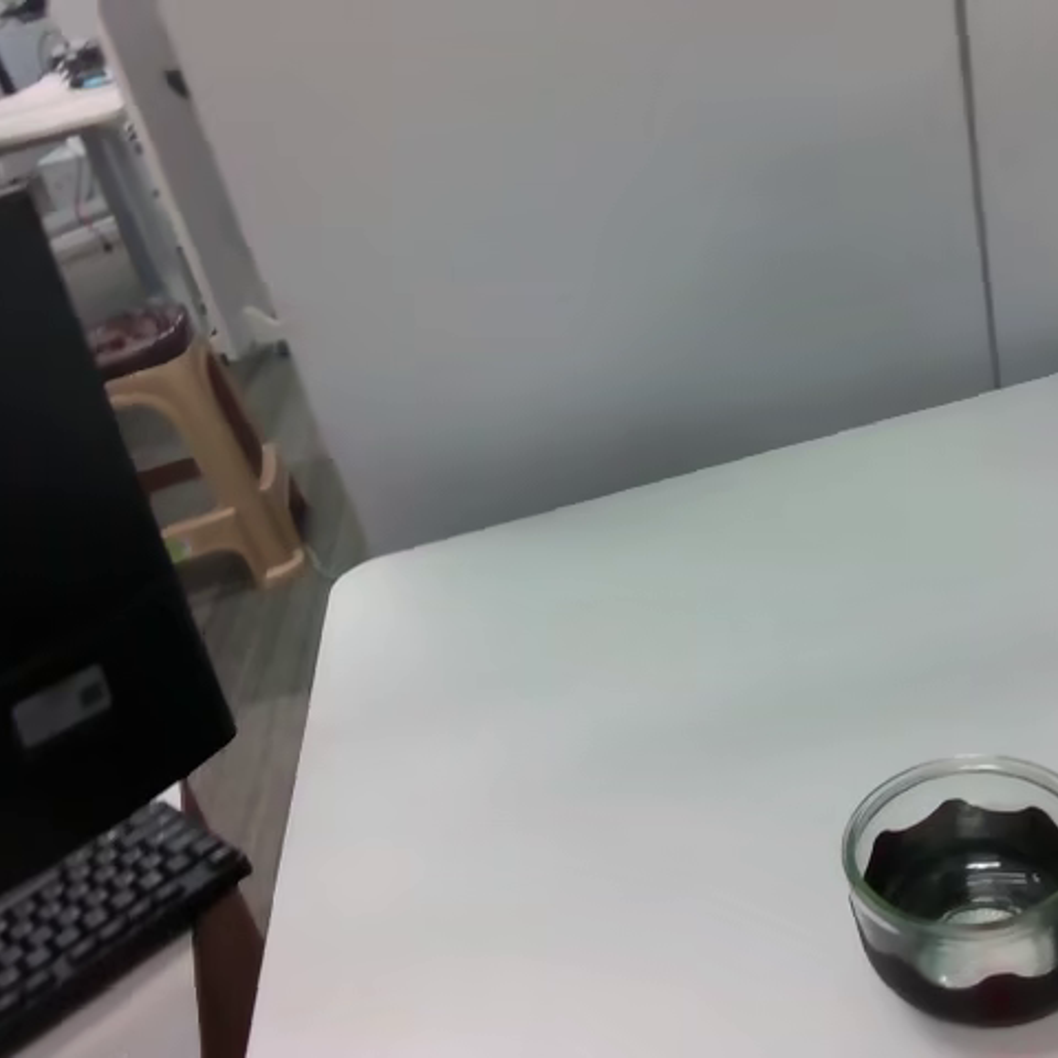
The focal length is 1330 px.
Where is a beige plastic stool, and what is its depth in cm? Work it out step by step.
Position in the image: (159, 369)
Endpoints: (130, 315), (265, 585)
Size in the image = sqrt((265 - 130)**2 + (585 - 315)**2) = 302 px
Actual size ~ 54.8 cm
Distance from the camera = focal length * actual size / size in the image = 1330 * 54.8 / 302 = 241.3 cm
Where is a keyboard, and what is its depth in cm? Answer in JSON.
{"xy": [76, 926], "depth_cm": 80.7}
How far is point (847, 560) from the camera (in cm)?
62.9
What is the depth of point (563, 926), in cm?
46.4
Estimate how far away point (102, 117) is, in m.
3.383
